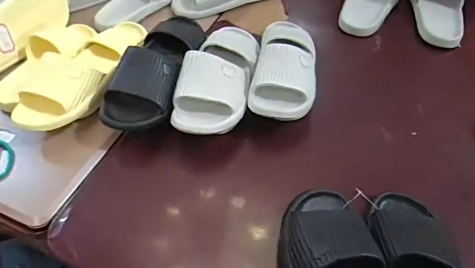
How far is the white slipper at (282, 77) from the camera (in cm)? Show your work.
Opposite edges: (281, 21), (281, 120)
True size across the line of sight ~ 17.7 cm
Size in the image = 120 - 21 = 99 px
Focal length ~ 360 px
Depth = focal length * true size / size in the image = 360 * 17.7 / 99 = 64.4 cm
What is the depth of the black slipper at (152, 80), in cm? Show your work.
Opposite edges: (178, 16), (124, 130)
True size across the line of sight ~ 22.0 cm
Size in the image = sqrt((178 - 124)**2 + (130 - 16)**2) = 126 px
Depth = focal length * true size / size in the image = 360 * 22.0 / 126 = 62.9 cm
